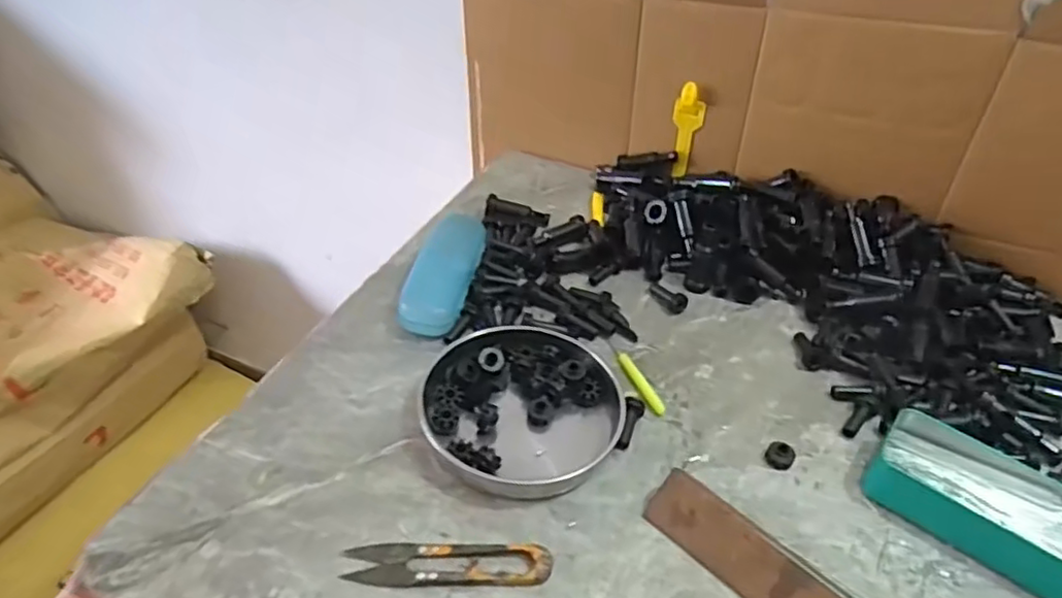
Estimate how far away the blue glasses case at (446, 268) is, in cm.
57.4
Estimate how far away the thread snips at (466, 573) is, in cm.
37.9
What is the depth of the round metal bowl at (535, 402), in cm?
46.5
